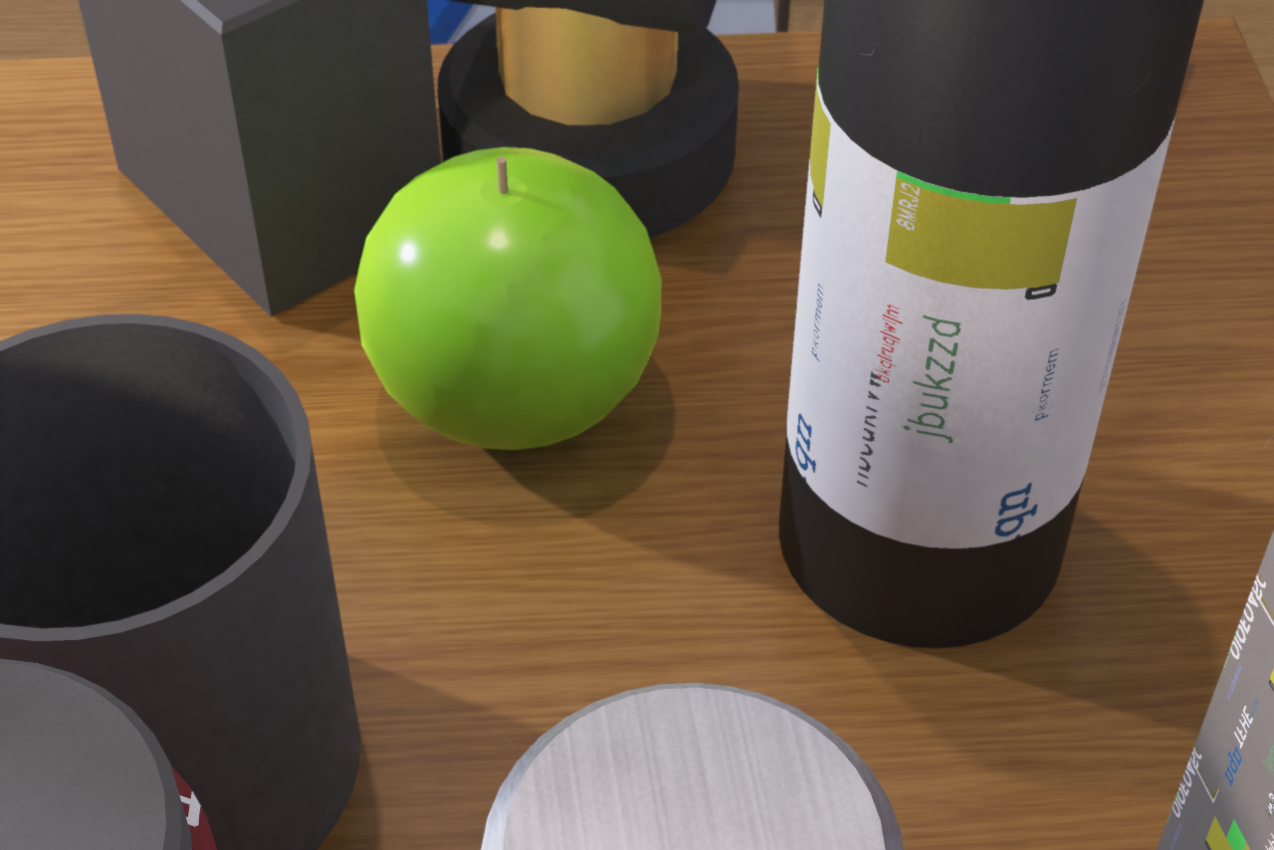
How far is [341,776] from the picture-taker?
0.470 m

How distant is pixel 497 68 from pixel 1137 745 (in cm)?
28.3

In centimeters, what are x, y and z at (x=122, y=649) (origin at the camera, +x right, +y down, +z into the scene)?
(-9.9, 4.3, 38.4)

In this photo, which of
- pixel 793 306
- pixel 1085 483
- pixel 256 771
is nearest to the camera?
pixel 256 771

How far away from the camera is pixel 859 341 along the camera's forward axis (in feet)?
1.467

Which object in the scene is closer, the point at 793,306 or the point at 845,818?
the point at 845,818

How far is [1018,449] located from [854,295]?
2.20 inches

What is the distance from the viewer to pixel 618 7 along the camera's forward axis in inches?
22.07

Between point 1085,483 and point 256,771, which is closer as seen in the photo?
point 256,771

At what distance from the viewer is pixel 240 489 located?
18.57 inches

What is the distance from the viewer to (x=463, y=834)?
1.553ft

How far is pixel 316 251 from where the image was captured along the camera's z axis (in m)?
0.588

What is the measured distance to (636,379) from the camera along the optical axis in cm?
54.0

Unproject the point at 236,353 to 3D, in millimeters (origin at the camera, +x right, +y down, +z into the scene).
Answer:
(-87, -15, 433)

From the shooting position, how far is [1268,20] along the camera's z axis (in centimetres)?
219.7

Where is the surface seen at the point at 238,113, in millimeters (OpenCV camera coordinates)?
(-107, -83, 537)

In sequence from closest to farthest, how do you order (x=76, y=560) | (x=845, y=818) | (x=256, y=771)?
(x=845, y=818) → (x=256, y=771) → (x=76, y=560)

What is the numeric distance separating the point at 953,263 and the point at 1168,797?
0.499 feet

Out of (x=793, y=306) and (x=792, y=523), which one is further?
(x=793, y=306)

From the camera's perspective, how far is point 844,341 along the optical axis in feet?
1.482

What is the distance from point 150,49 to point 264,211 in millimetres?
55

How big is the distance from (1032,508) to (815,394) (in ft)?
0.194

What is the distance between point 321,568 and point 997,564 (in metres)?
0.168
